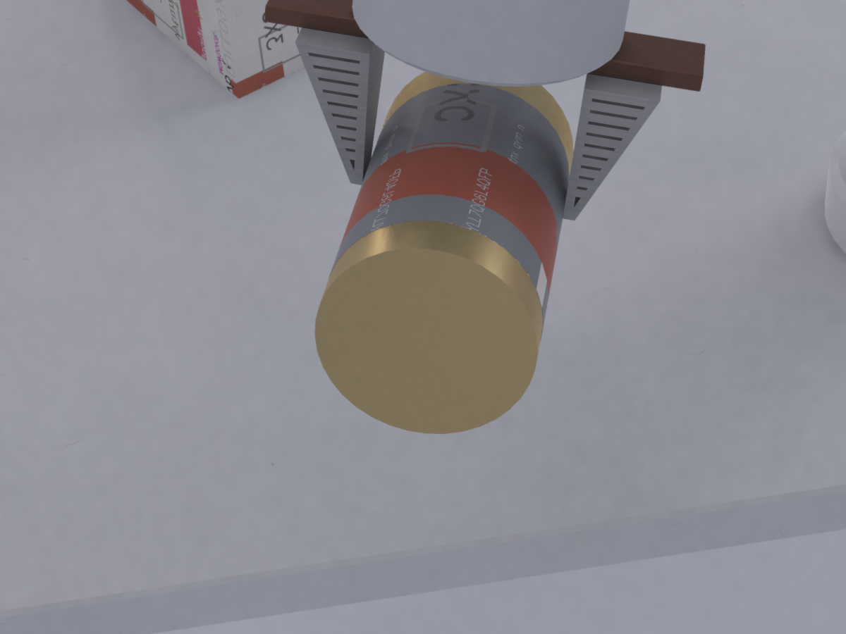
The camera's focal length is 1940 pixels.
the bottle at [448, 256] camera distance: 0.540 metres
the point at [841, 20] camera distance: 1.059 metres
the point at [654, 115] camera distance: 1.010 metres
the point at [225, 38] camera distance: 1.015 metres
